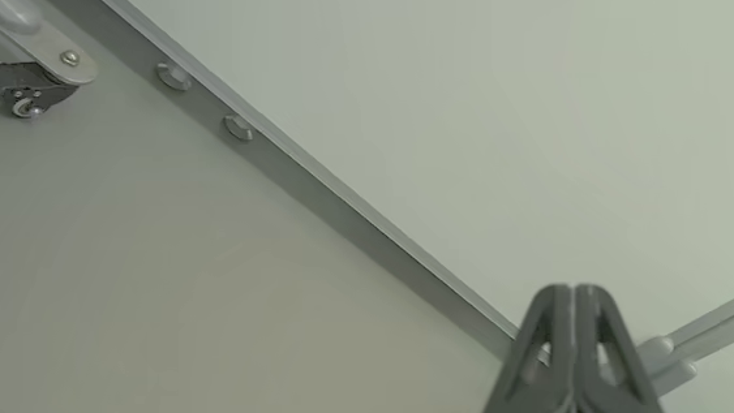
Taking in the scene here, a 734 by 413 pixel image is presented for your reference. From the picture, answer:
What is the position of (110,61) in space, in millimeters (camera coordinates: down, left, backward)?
(-155, 270, -814)

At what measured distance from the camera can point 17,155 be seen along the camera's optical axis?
672mm

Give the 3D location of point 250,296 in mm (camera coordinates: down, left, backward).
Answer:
(98, 119, -737)

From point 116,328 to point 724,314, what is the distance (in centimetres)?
72.1

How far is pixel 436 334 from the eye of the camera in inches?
35.16

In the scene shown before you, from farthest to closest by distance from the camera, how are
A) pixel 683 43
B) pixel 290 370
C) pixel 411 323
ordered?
pixel 411 323
pixel 290 370
pixel 683 43

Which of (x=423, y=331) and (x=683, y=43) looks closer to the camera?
(x=683, y=43)

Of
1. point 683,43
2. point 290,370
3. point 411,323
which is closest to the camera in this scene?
point 683,43

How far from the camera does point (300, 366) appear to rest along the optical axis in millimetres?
718

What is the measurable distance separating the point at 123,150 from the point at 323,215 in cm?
24.3

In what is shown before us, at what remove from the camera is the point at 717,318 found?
80.1 cm

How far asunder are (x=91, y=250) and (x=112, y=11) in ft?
0.956

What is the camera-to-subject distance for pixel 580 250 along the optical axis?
0.793m

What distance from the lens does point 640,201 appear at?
732mm

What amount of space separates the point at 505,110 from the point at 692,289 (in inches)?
14.20

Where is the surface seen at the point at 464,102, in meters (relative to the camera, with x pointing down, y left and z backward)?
(-0.117, -0.108, -0.724)

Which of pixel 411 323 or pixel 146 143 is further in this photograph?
pixel 411 323

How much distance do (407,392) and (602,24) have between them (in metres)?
0.487

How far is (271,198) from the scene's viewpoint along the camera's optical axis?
85.1cm

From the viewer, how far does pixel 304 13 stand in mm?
715

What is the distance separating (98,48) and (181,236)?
0.240 m

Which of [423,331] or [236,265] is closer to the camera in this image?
[236,265]

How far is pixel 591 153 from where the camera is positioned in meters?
0.717
